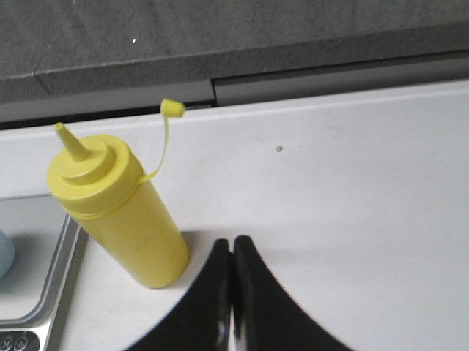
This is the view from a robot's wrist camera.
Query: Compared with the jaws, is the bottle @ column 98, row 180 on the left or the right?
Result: Left
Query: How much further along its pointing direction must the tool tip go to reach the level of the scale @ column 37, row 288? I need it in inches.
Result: 7.0 inches
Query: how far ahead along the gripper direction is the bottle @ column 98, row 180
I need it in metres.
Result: 0.122 metres
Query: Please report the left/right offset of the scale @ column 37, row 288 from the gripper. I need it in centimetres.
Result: Left 18.6 centimetres
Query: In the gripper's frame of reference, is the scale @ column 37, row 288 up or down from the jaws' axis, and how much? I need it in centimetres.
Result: Down 15.4 centimetres
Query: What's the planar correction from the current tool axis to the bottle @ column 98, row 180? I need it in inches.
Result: Left 3.6 inches, down 0.8 inches
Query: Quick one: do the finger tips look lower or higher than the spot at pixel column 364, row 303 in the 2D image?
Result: Higher
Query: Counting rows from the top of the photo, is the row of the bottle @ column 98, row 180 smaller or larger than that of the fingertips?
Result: Smaller
